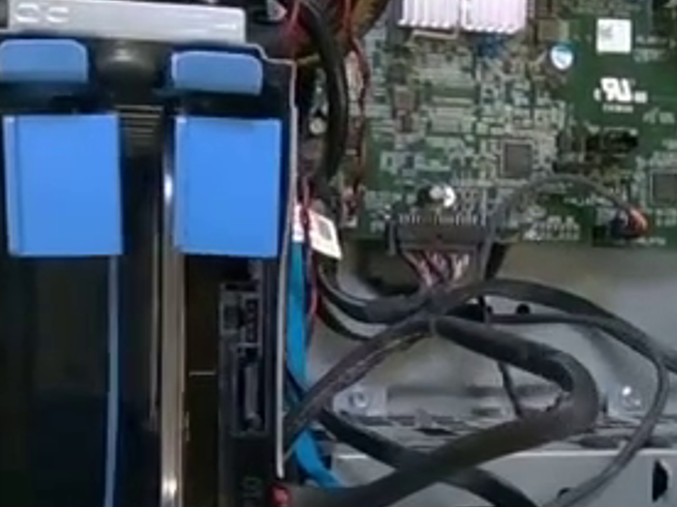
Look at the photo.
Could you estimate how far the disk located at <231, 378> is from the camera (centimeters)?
The camera is 19.0 cm from the disk located at <231, 378>.
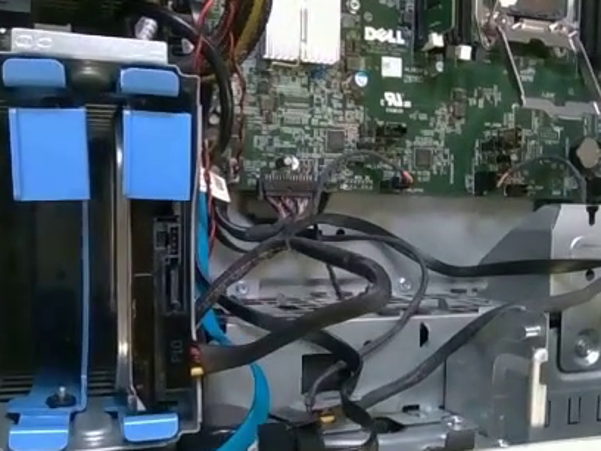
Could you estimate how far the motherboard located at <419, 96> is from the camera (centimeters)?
The camera is 36.5 cm from the motherboard located at <419, 96>.
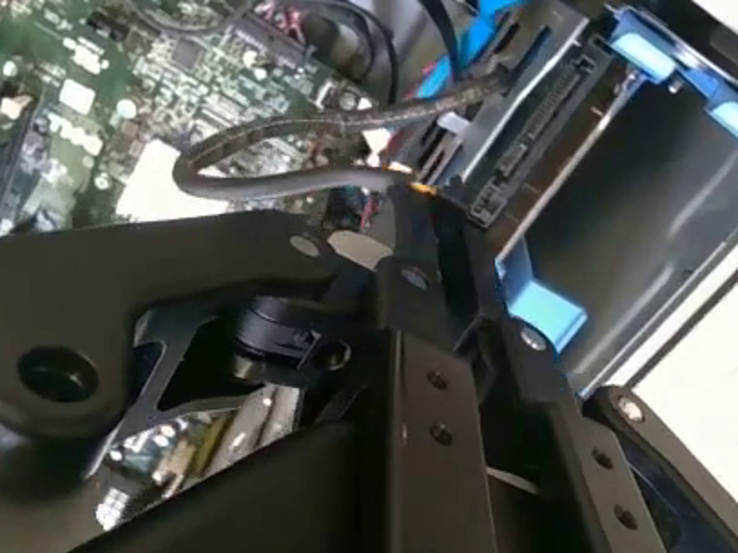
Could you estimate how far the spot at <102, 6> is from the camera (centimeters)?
The camera is 31.7 cm from the spot at <102, 6>.
